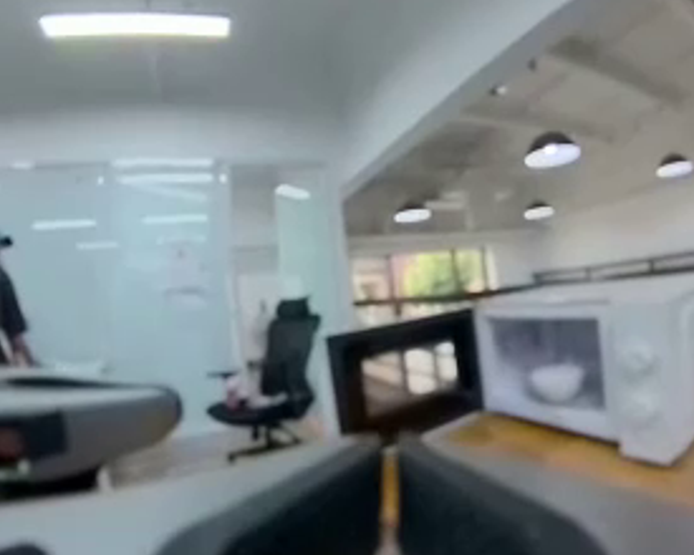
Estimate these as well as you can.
[request] Tell me which of point (319, 157) and the white microwave @ (644, 354) sits nearer to the lens.
Options: the white microwave @ (644, 354) | point (319, 157)
[reply] the white microwave @ (644, 354)
[request] I'm trying to tell which is farther from the camera, point (56, 162) or point (475, 192).
Options: point (56, 162) | point (475, 192)
[reply] point (475, 192)
[request] Range to point (435, 104)?
Options: 2 feet | 4 feet | 7 feet
[reply] 7 feet
[request] Not the pixel distance, the real one: how far is the white microwave @ (644, 354) from point (175, 359)?
Options: 11 feet | 57 feet | 19 feet | 33 feet
[reply] 11 feet
